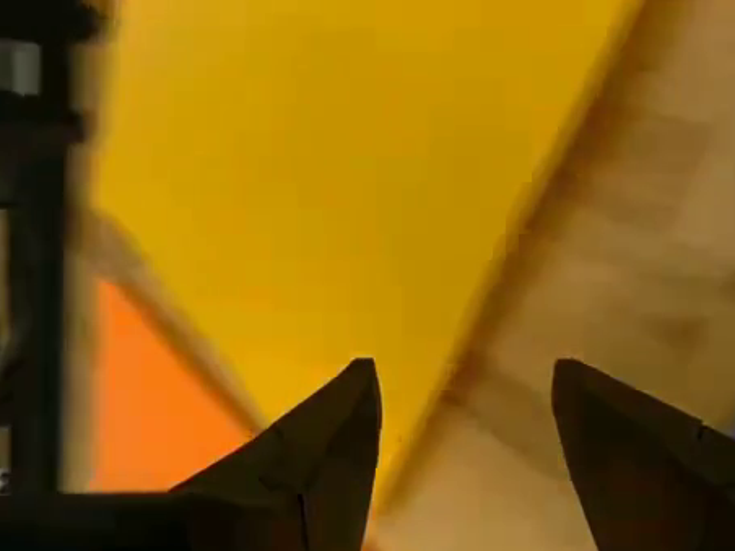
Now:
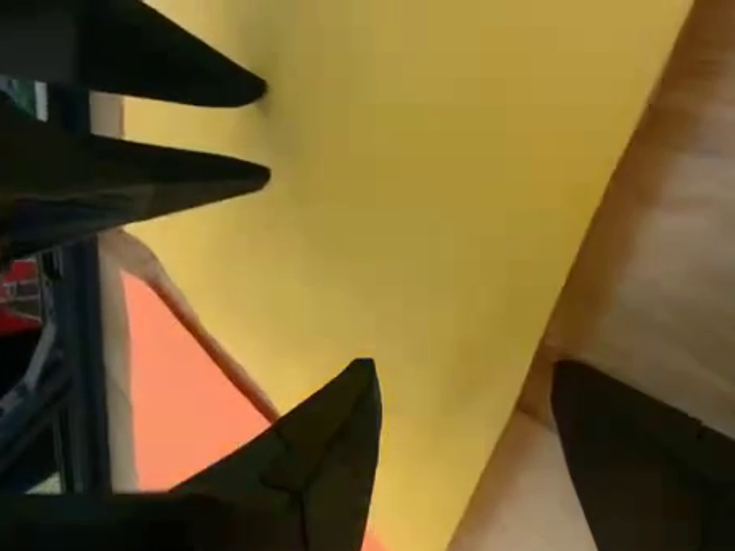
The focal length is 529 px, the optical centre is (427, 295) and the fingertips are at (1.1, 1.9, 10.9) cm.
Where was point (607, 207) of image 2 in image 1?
[524, 248]
